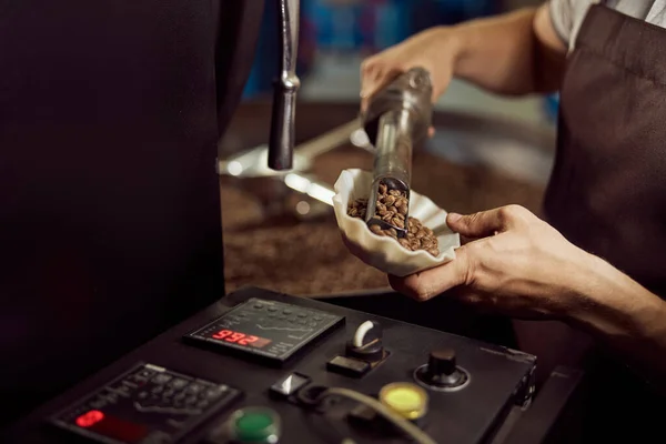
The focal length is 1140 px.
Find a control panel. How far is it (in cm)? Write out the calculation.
Pixel: (266, 330)
Opposite edges: (185, 336), (343, 321)
Size in pixels = √((343 - 185)² + (336 - 321)²) = 159 px
Real size ≈ 12.1 cm
Depth = focal length · real size / size in pixels = 1140 · 12.1 / 159 = 86.8 cm
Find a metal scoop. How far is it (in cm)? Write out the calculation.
Pixel: (395, 145)
Opposite edges: (382, 230), (411, 70)
Size in pixels = √((411 - 382)² + (230 - 70)²) = 163 px
Real size ≈ 15.8 cm
Depth = focal length · real size / size in pixels = 1140 · 15.8 / 163 = 110.5 cm
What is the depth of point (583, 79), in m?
1.200
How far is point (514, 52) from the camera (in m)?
1.421
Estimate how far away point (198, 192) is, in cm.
96.2
